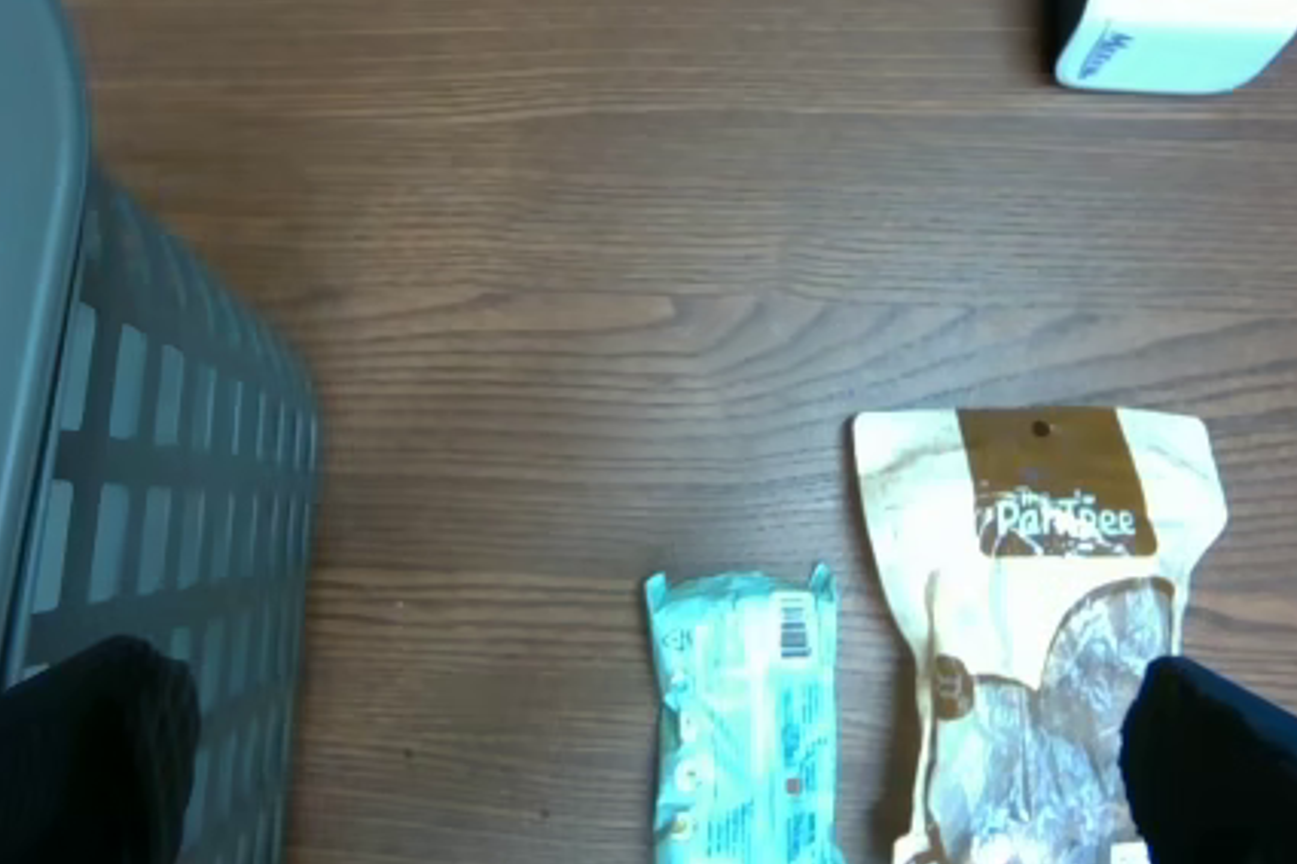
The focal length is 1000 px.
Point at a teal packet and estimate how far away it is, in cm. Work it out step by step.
Pixel: (746, 624)
Edge pixels: (660, 739), (834, 729)
Span in pixels = √((834 - 660)² + (739 - 729)²) = 174 px
Physical span ≈ 6.8 cm
Depth = focal length · physical span / span in pixels = 1000 · 6.8 / 174 = 39.1 cm
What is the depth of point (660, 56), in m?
0.46
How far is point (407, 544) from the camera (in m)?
0.42
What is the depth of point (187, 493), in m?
0.26
